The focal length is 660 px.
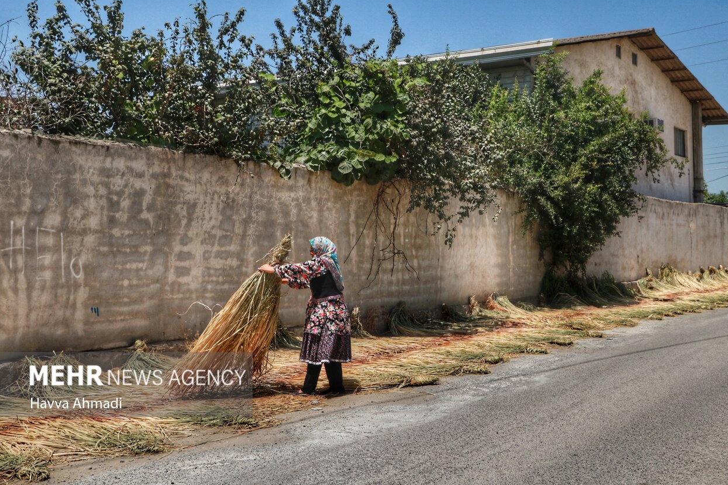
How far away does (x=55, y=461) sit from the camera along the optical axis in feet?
13.5

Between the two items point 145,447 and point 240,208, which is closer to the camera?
point 145,447

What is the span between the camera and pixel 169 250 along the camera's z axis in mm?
7231

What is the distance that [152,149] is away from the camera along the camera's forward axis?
7084mm

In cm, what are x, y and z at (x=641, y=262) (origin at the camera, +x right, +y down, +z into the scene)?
(781, 57, 1869)

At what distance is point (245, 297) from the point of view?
5835 mm

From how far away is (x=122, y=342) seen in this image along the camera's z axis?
677cm

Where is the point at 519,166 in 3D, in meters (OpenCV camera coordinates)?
(3.29, -1.61, 14.04)

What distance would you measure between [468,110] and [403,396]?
683 centimetres

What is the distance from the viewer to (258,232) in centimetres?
827

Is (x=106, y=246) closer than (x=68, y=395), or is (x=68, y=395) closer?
(x=68, y=395)

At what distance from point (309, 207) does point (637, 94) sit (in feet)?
55.1

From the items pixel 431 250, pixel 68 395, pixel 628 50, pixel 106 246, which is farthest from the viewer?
pixel 628 50

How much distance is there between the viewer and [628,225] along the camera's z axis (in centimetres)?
1792

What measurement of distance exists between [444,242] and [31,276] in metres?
6.81

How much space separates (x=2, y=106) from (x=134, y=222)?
67.1 inches

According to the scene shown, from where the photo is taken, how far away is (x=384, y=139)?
30.9 ft

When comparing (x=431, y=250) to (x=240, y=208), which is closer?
(x=240, y=208)

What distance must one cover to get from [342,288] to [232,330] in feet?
3.54

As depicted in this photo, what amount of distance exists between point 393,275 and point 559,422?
213 inches

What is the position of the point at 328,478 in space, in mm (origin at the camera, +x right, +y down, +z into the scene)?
(-205, 1363, 3841)

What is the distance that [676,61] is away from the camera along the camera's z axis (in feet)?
75.4

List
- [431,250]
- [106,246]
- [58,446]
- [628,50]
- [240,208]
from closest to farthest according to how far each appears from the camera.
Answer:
[58,446]
[106,246]
[240,208]
[431,250]
[628,50]
